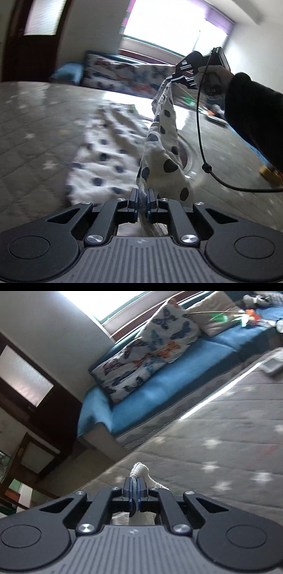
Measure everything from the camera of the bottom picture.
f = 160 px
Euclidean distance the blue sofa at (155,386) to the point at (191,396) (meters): 0.31
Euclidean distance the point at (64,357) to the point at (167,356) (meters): 1.09
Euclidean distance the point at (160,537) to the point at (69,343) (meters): 1.87
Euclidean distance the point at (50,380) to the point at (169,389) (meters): 1.41
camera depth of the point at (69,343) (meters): 1.43
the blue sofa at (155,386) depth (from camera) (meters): 1.22
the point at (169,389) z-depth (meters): 1.09
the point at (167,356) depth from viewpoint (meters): 1.33
